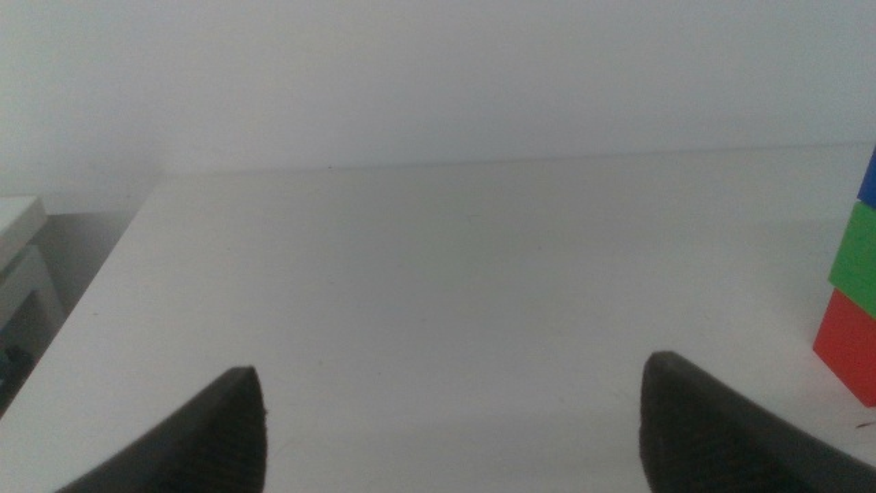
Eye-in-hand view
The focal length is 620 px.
end effector tip to the green cube at (853, 273) distance - 29 cm.
